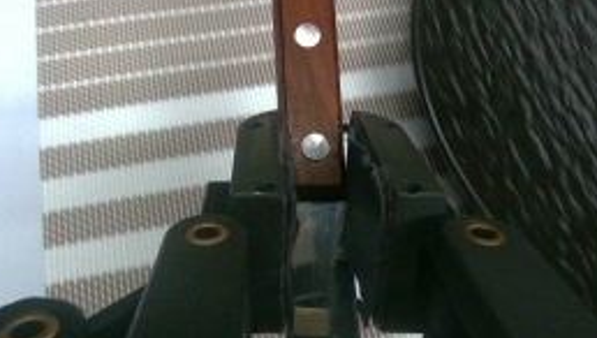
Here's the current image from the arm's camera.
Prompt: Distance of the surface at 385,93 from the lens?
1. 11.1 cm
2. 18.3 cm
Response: 2

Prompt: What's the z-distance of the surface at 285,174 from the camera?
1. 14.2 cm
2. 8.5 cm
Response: 2

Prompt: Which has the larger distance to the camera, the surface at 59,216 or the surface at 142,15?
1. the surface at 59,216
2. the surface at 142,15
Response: 2

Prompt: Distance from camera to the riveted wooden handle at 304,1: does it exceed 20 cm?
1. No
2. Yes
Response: 1

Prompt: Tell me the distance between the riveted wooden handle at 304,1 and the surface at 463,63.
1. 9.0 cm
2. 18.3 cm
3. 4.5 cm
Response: 1

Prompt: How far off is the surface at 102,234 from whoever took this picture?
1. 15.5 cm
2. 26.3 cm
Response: 1

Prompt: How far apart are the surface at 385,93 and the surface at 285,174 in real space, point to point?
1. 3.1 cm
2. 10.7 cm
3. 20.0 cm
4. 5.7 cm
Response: 2

